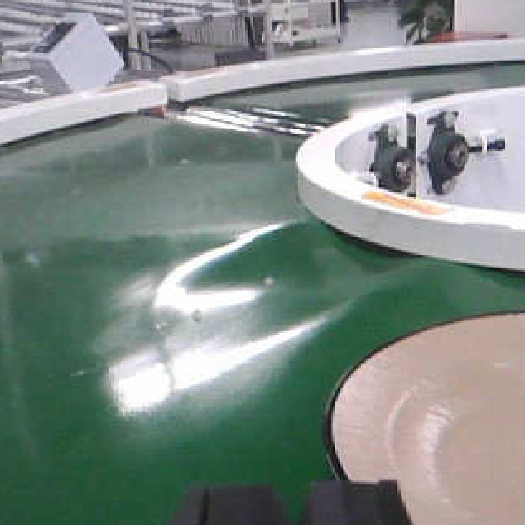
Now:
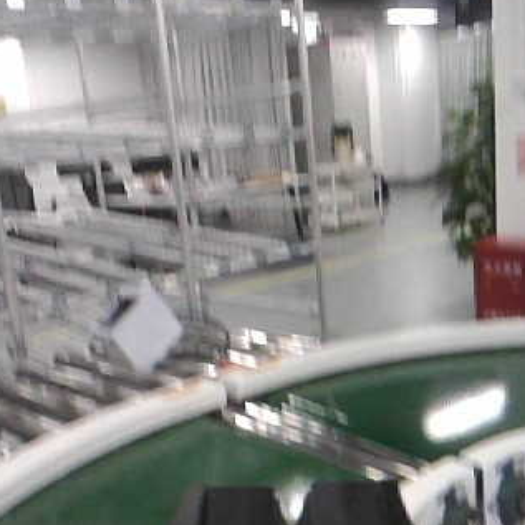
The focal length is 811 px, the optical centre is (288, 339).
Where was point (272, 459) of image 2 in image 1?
[210, 138]
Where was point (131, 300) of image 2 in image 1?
[70, 24]
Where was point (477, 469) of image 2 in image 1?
[410, 114]
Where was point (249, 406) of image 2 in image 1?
[191, 108]
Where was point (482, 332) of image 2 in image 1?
[427, 51]
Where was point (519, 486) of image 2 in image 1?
[448, 137]
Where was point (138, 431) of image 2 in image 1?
[76, 116]
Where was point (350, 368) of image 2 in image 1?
[293, 81]
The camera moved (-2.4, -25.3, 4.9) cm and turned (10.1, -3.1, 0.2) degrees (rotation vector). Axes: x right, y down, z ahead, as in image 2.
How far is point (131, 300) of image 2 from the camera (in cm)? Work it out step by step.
Same point in image 1: (70, 24)
Lens distortion: small
Corrected for the turn = (70, 24) rotated by (-10.1, 3.1, -0.2) degrees = (125, 183)
Parallax in y = 183 - 300 = -117 px
Pixels from centre = 183 - 339 = -156 px
Depth = (focal length × move down - pixels from centre × move ahead) / parallax = (811 × (-25.3) - (-156) × 4.9) / (-117) = (-20518.3 - (-764.4)) / (-117) = -19753.9 / (-117) = 168.8 cm
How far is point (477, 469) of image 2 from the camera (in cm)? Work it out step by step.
Same point in image 1: (410, 114)
Lens distortion: small
Corrected for the turn = (410, 114) rotated by (-10.1, 3.1, -0.2) degrees = (450, 260)
Parallax in y = 260 - 469 = -209 px
Pixels from centre = 260 - 339 = -79 px
Depth = (focal length × move down - pixels from centre × move ahead) / parallax = (811 × (-25.3) - (-79) × 4.9) / (-209) = (-20518.3 - (-387.1)) / (-209) = -20131.2 / (-209) = 96.3 cm
